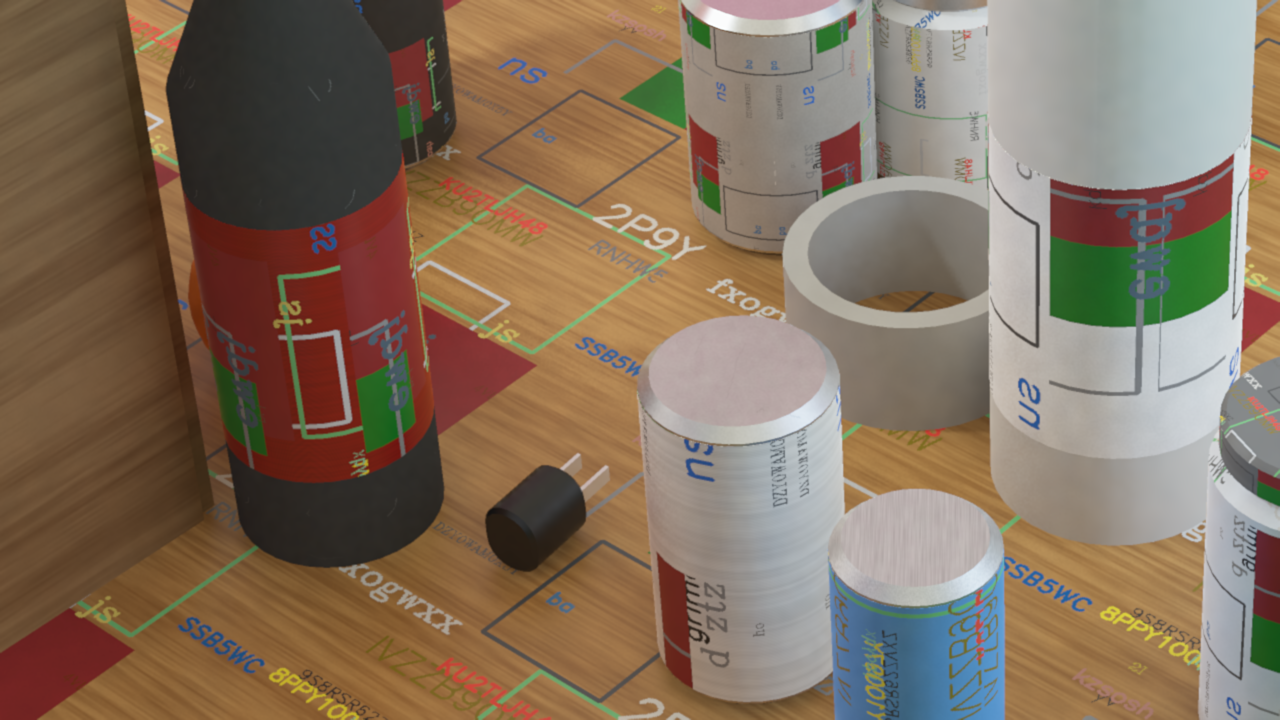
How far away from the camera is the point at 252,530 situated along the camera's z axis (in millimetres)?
1342

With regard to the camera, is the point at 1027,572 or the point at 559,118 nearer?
the point at 1027,572

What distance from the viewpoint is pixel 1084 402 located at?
1.279 m

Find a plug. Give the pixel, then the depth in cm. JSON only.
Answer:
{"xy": [540, 514], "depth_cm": 131.2}

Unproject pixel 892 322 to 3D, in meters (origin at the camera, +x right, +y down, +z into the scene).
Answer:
(0.091, -0.014, 1.347)

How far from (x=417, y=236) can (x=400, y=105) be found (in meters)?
0.055

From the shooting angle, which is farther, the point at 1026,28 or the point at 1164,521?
the point at 1164,521

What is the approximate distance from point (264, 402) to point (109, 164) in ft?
0.335

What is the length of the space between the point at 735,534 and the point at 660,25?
0.435 m

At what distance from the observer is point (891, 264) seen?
1.432m

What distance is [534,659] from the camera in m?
1.289

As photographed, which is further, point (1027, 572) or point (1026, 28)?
point (1027, 572)

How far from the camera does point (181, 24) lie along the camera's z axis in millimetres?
1623

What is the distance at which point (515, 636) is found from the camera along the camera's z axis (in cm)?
129.9

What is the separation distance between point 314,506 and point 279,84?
6.87 inches

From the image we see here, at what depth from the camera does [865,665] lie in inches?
44.44

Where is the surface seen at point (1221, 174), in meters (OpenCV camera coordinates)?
(0.192, -0.061, 1.232)

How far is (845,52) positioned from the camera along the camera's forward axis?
141.2cm
